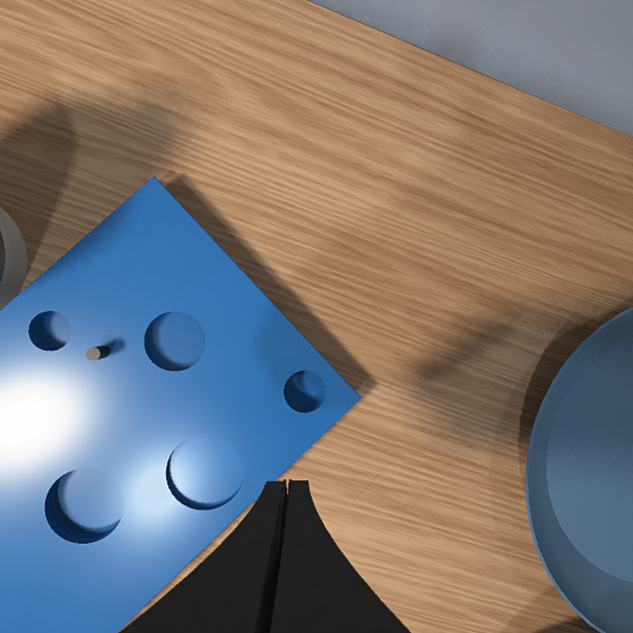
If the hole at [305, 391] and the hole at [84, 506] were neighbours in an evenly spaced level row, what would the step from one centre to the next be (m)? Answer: About 0.11 m.
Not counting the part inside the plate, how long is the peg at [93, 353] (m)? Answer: About 0.01 m.
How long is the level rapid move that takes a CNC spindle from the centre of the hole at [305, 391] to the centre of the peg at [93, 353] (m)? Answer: About 0.09 m.
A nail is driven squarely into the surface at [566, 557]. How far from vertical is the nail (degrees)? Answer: About 35 degrees.
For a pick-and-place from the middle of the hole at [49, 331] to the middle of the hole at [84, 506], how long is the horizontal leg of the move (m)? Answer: About 0.08 m.
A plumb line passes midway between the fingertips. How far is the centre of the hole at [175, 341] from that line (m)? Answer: About 0.07 m.
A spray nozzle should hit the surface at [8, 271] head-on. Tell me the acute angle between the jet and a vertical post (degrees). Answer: About 89 degrees.
